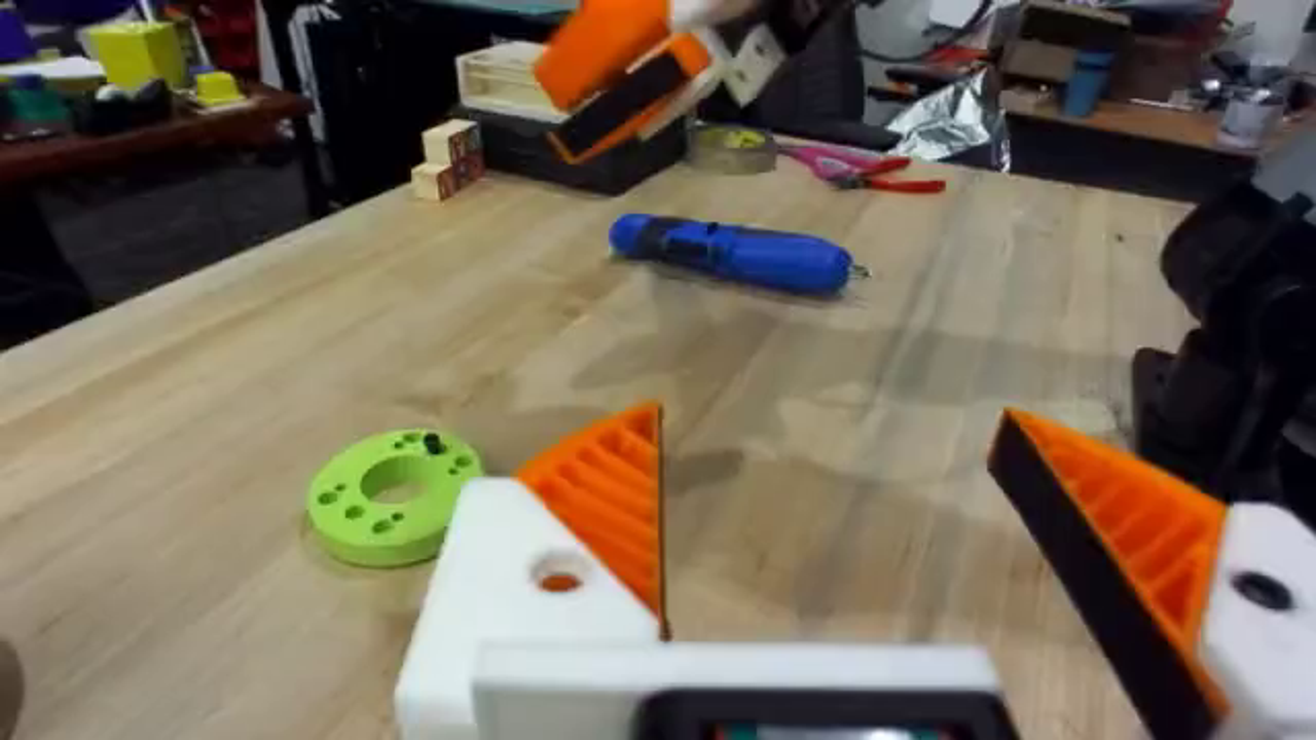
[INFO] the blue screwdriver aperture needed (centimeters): 4.3
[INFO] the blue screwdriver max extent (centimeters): 22.8
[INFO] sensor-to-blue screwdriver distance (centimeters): 59.4
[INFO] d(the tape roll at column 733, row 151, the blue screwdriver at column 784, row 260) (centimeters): 30.7
